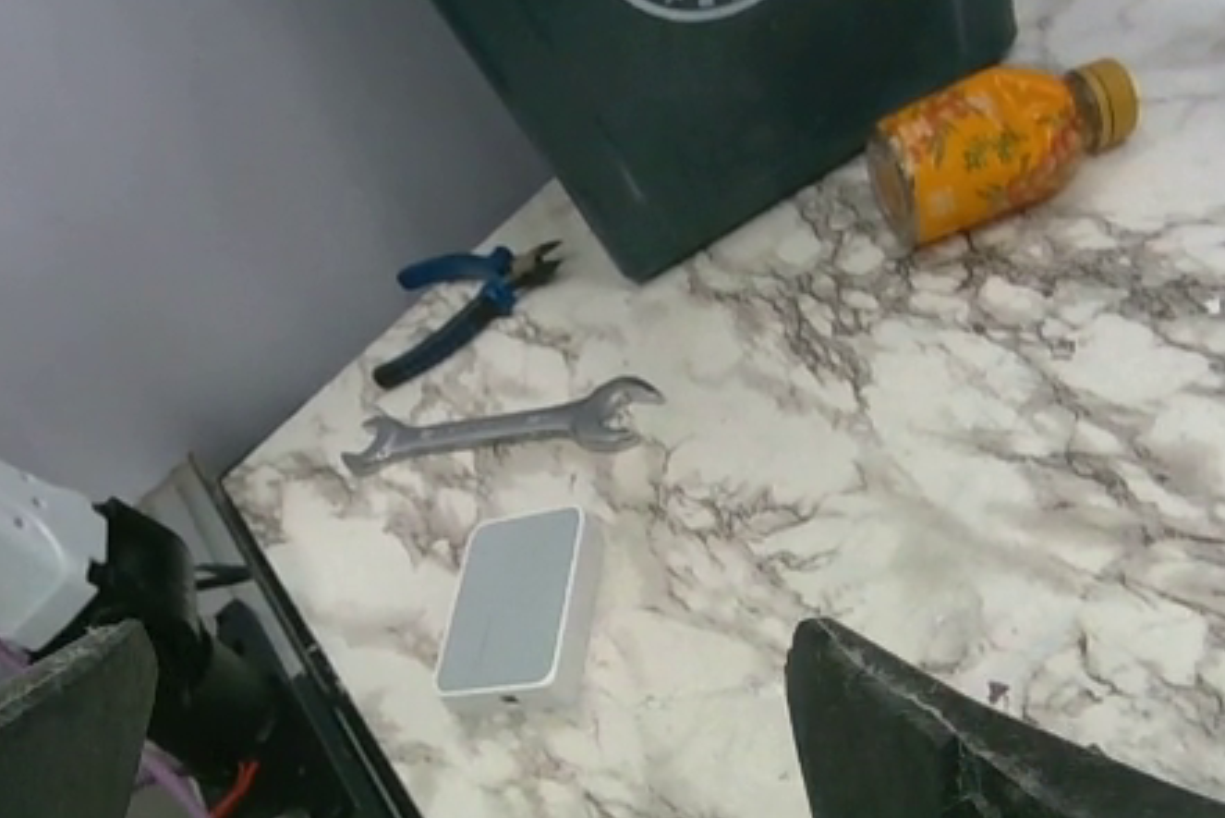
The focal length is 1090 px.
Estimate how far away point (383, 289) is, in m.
0.824
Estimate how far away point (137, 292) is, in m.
0.749
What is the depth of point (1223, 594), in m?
0.378
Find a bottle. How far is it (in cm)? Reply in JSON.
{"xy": [993, 142], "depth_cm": 50.9}
